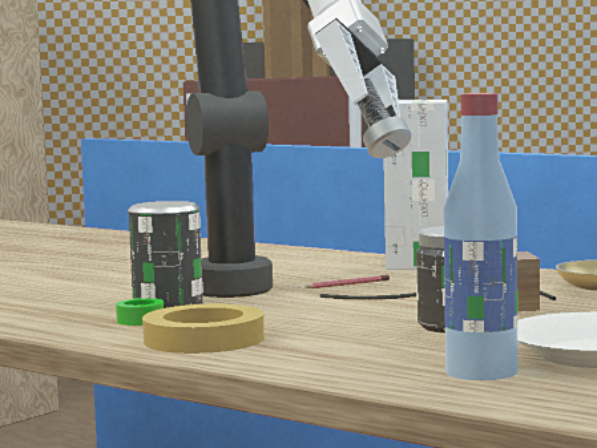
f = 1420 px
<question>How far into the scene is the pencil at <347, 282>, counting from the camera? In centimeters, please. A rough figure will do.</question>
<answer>161 cm</answer>
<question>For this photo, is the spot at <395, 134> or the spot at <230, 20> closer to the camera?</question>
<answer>the spot at <395, 134></answer>
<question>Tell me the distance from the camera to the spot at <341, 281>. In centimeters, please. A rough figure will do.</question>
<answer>161 cm</answer>
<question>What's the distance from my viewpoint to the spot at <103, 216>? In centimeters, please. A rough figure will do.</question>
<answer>249 cm</answer>
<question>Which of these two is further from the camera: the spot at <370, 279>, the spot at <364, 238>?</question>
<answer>the spot at <364, 238></answer>
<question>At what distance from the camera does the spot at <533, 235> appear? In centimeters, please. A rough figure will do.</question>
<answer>195 cm</answer>
